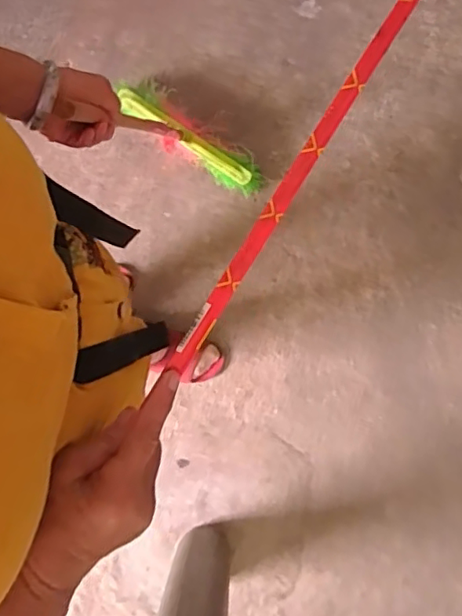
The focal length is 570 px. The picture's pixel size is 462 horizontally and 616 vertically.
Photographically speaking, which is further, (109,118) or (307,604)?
(307,604)

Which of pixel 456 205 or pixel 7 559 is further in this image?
pixel 456 205

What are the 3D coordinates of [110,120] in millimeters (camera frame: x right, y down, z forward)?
(-133, -211, 609)

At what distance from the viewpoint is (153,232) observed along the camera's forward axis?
1.348 meters

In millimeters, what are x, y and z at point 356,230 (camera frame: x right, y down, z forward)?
(304, -194, 1341)

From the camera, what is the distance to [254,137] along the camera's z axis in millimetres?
1366

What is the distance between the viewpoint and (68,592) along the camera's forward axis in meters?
0.420

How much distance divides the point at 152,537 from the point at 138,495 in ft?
3.143

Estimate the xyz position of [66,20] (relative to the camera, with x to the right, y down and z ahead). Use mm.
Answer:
(-432, -749, 1379)

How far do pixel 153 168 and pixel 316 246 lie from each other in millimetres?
441

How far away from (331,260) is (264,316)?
0.674 ft

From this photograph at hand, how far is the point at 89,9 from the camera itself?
1373mm

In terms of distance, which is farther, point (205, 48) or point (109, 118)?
point (205, 48)

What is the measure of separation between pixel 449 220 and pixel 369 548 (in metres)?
0.739

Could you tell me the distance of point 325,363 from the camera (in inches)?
52.66

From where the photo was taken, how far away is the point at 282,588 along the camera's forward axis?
1328 mm

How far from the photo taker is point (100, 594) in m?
1.304

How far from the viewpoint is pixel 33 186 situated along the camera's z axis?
30.6 cm

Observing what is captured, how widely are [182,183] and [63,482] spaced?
40.56 inches

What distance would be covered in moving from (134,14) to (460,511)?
1395 mm

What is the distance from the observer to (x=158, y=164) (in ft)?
4.471

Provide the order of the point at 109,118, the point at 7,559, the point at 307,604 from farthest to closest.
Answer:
1. the point at 307,604
2. the point at 109,118
3. the point at 7,559

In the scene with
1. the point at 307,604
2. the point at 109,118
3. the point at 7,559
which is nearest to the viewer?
the point at 7,559
